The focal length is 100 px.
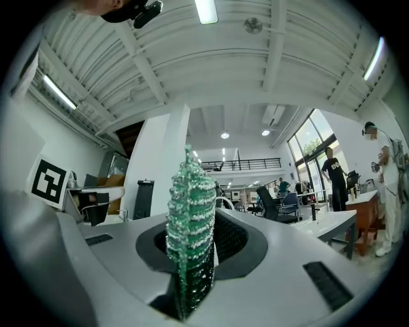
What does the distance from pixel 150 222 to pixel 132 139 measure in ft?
10.398

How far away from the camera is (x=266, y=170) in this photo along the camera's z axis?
16.847 ft

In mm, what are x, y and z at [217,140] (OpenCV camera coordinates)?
(814, -1323, 5823)

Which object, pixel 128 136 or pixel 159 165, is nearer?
pixel 159 165

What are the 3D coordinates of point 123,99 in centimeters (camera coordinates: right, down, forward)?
(-175.8, -135.1, 149.8)

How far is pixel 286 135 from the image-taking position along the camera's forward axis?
4347 millimetres

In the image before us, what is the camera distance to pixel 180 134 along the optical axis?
120.9 cm

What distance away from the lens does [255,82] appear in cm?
126.0

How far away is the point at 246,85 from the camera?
4.389 ft

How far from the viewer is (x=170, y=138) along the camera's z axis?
116.1 centimetres

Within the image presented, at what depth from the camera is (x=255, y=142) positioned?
546.3cm

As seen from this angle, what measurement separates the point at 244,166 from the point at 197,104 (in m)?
4.995

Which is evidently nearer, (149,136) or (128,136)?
(149,136)

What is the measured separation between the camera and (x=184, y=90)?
59.39 inches

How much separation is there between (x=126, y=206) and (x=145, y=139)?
4.055ft

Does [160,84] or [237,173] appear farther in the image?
[237,173]

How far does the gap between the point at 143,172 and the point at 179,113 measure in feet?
3.813
